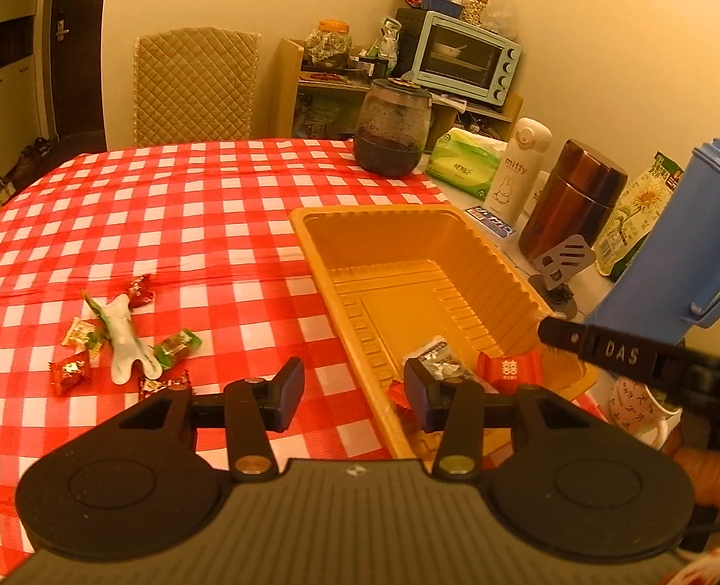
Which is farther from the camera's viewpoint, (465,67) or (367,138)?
(465,67)

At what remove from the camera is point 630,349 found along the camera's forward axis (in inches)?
4.48

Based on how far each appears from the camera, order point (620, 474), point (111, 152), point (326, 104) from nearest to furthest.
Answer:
point (620, 474), point (111, 152), point (326, 104)

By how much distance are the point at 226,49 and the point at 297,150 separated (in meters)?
0.666

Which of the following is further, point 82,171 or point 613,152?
point 613,152

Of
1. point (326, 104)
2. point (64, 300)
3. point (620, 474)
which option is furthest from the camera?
point (326, 104)

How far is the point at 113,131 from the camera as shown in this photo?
104.0 cm

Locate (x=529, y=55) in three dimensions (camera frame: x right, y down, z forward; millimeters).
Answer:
(677, -928, 1016)

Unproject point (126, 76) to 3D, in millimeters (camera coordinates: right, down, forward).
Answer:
(-892, -817, 913)

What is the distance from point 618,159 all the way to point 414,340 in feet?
3.284

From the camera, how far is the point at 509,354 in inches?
13.28

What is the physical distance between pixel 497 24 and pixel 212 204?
130.9 centimetres

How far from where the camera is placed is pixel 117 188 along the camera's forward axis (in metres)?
0.410

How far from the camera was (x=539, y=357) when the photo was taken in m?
0.306

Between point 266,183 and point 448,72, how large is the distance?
1002mm

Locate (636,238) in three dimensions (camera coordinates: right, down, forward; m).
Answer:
(0.486, -0.088, 0.462)

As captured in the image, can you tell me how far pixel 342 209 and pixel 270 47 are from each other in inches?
44.91

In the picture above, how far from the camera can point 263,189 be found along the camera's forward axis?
1.540 ft

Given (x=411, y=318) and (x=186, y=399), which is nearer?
(x=186, y=399)

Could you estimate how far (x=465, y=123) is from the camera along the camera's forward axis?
122.5cm

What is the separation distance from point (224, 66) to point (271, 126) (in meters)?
0.339

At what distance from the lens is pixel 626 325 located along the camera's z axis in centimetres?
33.2

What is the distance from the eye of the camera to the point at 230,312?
0.310 m
